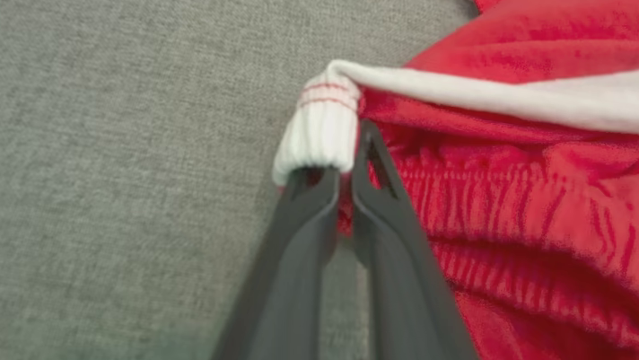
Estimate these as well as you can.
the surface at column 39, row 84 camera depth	11 centimetres
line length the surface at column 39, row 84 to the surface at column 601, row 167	15 centimetres
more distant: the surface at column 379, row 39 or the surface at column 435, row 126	The surface at column 379, row 39
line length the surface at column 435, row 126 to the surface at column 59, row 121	9 centimetres
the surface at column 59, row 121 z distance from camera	11 centimetres
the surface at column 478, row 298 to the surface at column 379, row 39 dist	8 centimetres
